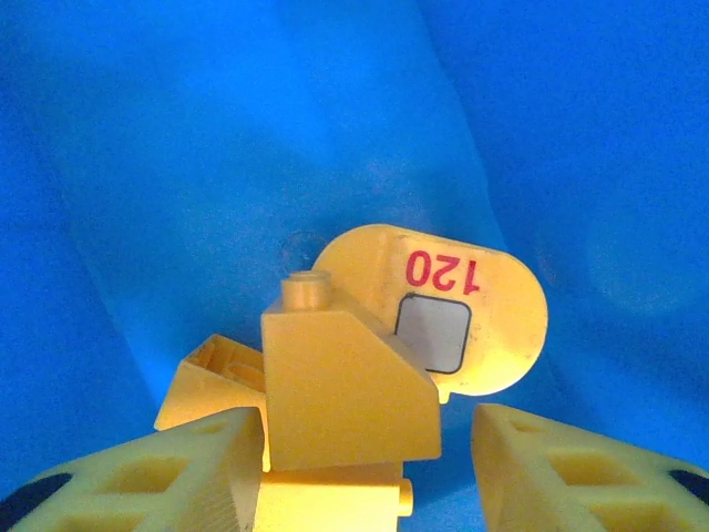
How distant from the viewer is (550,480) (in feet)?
0.20

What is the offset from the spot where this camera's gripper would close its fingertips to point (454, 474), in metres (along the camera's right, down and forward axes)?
(0.031, 0.036, 0.055)

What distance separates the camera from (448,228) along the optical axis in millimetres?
141

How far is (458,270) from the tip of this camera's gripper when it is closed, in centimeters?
4.5

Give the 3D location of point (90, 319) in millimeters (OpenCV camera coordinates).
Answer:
(-78, 15, 125)

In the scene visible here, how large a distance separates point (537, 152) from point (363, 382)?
7.2 cm

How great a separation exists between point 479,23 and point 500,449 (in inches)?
3.97

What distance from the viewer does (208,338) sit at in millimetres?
128

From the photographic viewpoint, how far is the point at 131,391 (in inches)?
5.11

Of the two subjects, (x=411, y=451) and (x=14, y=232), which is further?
(x=14, y=232)

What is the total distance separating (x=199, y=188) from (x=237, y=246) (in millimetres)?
21

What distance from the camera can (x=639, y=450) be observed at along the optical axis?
68 mm

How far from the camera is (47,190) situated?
0.419 ft

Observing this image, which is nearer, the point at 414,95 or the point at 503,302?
the point at 503,302

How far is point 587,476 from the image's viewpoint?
70 mm

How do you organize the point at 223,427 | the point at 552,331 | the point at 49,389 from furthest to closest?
the point at 552,331 > the point at 49,389 > the point at 223,427

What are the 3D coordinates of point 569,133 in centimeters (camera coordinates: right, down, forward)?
(4.6, -2.9, 9.5)

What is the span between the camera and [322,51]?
13.5 centimetres

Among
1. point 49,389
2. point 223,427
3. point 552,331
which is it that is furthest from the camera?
point 552,331

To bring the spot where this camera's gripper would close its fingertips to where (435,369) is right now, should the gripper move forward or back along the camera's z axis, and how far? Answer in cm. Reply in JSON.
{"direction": "forward", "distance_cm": 1.9}

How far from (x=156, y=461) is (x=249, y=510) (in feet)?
0.08

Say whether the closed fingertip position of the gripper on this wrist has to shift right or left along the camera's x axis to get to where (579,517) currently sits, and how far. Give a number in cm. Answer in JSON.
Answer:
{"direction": "right", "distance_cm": 2.6}

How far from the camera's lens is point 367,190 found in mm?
139

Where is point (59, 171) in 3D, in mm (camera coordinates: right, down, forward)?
(-92, -29, 132)

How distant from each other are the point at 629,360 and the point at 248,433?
0.298 ft

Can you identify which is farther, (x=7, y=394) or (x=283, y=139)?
(x=283, y=139)

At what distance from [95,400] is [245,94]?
9.7 cm
